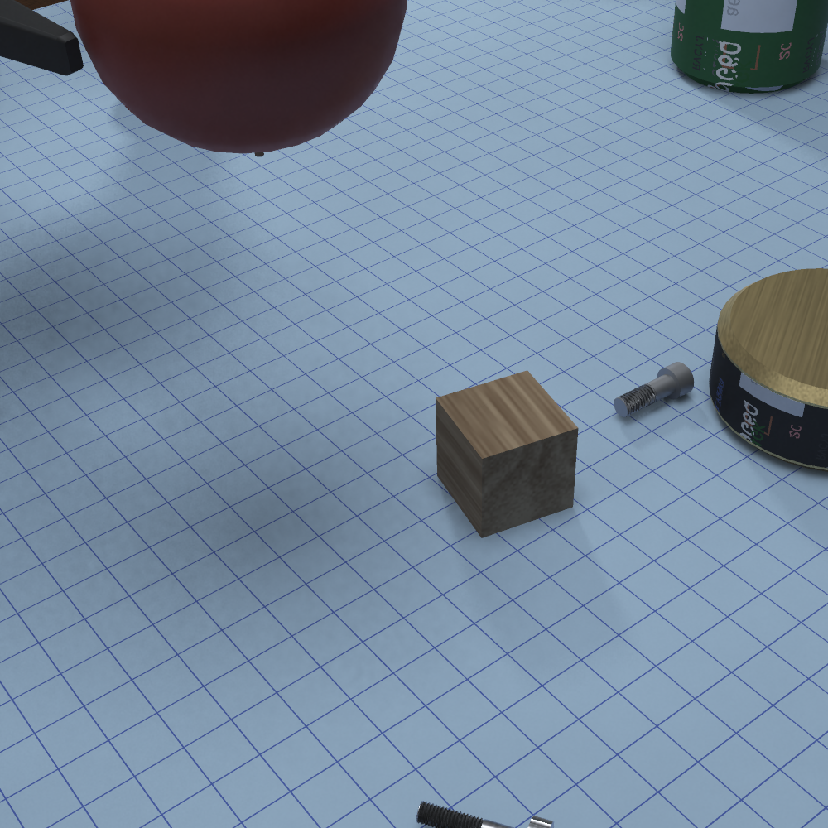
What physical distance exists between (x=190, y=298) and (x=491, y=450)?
19.1 cm

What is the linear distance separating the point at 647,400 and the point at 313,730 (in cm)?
18.1

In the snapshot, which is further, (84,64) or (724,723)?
(84,64)

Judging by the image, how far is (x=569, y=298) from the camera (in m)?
0.540

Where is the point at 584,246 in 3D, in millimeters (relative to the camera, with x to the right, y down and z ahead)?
(75, -74, 572)

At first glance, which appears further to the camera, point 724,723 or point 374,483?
point 374,483

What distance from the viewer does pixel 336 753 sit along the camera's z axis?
36.4cm

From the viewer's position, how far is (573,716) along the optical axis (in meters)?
0.372

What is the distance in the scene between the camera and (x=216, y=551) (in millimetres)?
429

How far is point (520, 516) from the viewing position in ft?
1.417

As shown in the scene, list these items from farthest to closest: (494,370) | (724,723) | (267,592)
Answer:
(494,370) → (267,592) → (724,723)

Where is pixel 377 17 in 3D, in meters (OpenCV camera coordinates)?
(-0.008, -0.093, 0.304)

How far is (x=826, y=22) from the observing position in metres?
0.680

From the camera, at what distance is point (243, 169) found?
2.088 feet

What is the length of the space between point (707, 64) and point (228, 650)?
0.438 m

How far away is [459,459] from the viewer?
42.9 centimetres

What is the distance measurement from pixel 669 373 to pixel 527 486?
0.089 metres
